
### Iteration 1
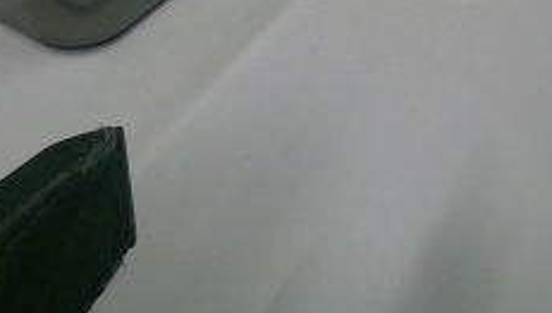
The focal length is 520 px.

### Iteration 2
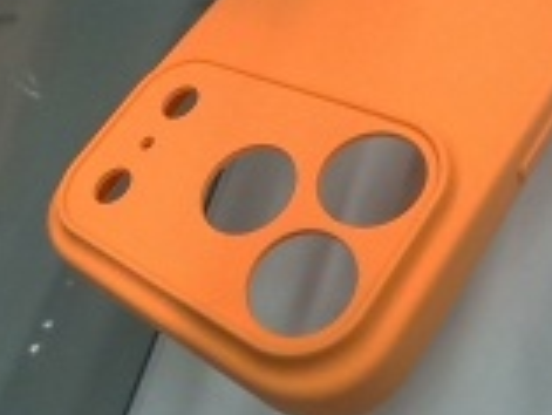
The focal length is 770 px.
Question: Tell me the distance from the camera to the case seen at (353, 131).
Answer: 5.0 in


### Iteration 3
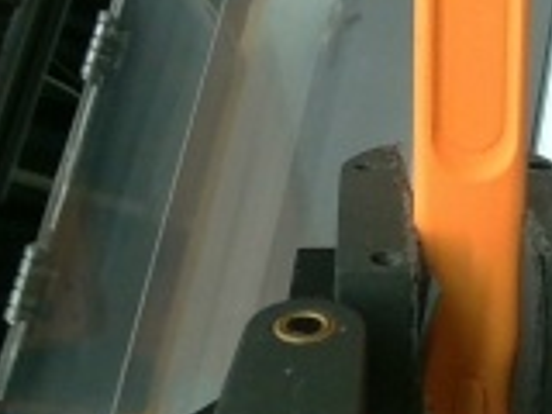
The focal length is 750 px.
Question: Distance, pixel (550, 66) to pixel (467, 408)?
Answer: 6.1 in

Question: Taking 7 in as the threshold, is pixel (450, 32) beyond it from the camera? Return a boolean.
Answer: false

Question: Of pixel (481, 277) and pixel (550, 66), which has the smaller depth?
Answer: pixel (481, 277)

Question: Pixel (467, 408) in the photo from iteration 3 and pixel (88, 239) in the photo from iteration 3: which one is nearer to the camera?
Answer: pixel (467, 408) in the photo from iteration 3

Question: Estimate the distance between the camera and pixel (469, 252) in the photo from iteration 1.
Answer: 6.0 in

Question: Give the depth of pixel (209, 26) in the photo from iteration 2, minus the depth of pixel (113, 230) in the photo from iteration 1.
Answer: 2.8 in

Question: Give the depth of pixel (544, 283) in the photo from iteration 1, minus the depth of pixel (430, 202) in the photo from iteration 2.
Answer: 1.3 in

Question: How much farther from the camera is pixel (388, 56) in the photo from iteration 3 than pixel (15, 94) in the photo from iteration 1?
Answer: 4.5 in

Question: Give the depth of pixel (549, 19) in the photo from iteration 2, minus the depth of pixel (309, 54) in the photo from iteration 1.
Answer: -2.7 in

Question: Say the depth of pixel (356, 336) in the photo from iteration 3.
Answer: 2.8 in

